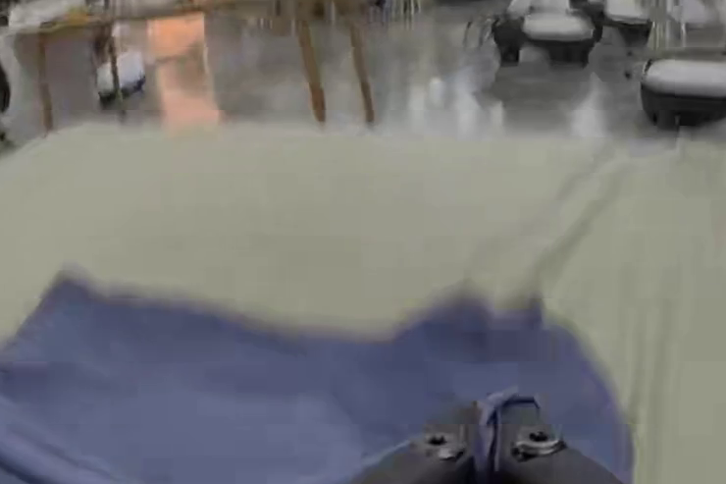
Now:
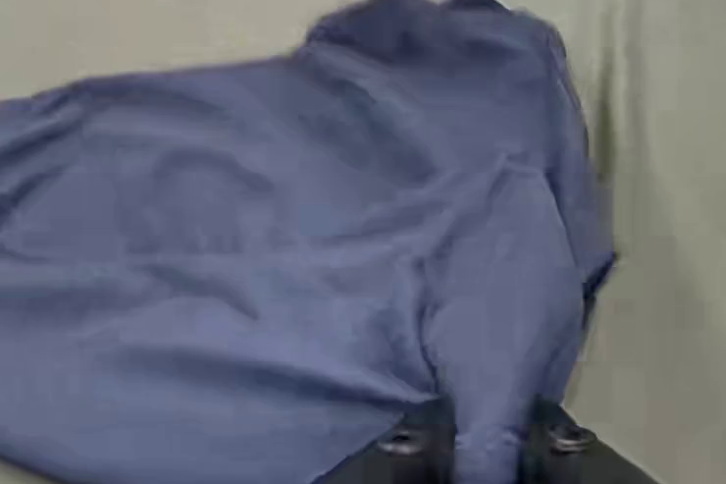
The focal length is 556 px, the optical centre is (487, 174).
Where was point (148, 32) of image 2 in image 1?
[241, 268]
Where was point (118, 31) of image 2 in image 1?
[210, 256]
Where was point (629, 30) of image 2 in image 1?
[658, 352]
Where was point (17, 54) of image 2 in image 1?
[105, 239]
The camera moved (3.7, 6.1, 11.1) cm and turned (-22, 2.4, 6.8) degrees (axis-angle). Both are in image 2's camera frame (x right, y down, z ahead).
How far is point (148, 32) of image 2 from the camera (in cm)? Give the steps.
Match in image 1: (241, 268)
Lens distortion: too large to triangulate
Estimated depth: about 52.1 cm
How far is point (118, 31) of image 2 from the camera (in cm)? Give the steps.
Match in image 1: (210, 256)
Lens distortion: too large to triangulate
Estimated depth: about 54.0 cm
